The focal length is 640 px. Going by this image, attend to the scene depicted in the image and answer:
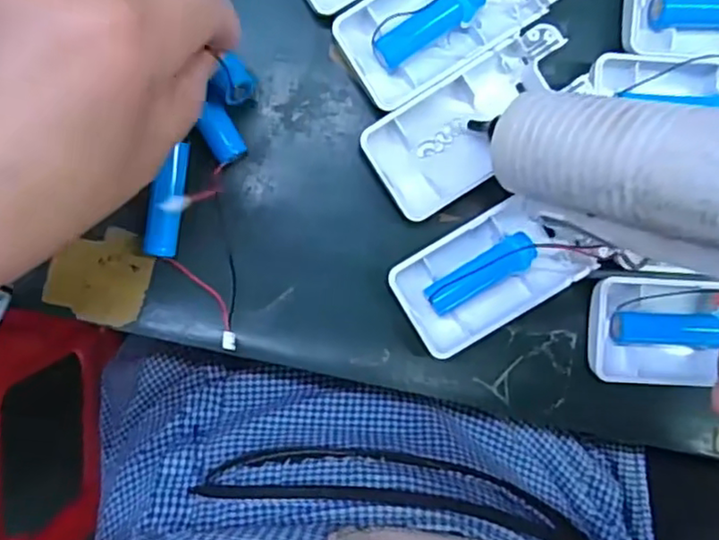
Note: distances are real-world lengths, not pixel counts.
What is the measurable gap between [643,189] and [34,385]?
882mm

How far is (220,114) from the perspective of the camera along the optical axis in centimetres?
26.6

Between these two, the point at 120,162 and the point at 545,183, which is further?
the point at 545,183

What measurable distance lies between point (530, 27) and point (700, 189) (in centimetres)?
11.9

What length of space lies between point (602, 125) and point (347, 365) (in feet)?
0.467

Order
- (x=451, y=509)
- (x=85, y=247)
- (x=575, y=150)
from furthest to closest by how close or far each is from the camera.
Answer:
(x=451, y=509) > (x=85, y=247) > (x=575, y=150)

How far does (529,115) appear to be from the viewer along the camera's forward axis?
9.09 inches

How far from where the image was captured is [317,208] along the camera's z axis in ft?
0.929

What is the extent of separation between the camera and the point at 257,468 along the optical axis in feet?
1.140

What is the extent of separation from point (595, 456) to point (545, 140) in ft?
0.937

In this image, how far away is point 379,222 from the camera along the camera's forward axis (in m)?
0.288

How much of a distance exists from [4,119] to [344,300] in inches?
6.37

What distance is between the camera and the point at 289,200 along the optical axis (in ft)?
0.920

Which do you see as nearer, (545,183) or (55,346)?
(545,183)

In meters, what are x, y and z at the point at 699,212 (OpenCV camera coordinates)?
(0.093, -0.016, 0.187)

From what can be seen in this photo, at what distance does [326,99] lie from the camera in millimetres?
280

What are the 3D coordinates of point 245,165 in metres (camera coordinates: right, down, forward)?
(-0.051, -0.046, 0.277)

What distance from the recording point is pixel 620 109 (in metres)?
0.210

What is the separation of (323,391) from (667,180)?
0.253 meters

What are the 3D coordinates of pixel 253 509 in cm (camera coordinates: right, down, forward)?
(-5.4, 12.0, 32.1)

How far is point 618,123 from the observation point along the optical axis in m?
0.208

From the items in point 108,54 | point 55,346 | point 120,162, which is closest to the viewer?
point 108,54

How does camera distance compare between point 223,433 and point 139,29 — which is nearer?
point 139,29
